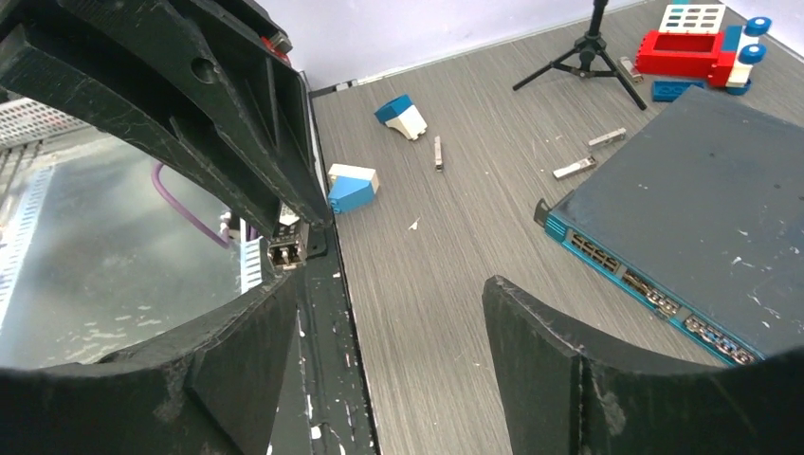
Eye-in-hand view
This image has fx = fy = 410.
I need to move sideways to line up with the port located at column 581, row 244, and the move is 207 mm right.
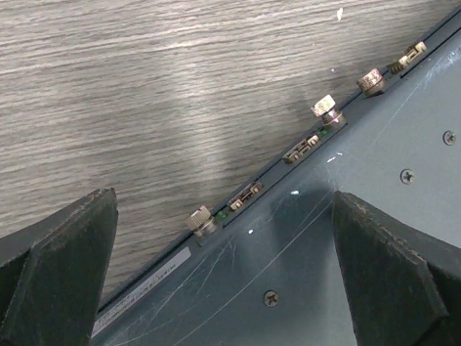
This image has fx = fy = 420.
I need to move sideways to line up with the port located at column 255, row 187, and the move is 12 mm right.
